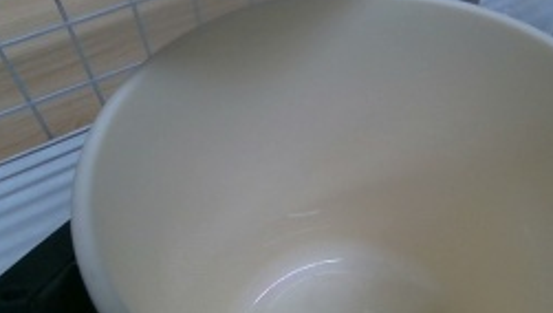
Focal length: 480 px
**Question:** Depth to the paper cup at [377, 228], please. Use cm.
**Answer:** 13.2

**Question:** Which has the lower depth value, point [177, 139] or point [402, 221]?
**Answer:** point [177, 139]

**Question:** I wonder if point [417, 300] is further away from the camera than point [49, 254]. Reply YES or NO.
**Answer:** YES

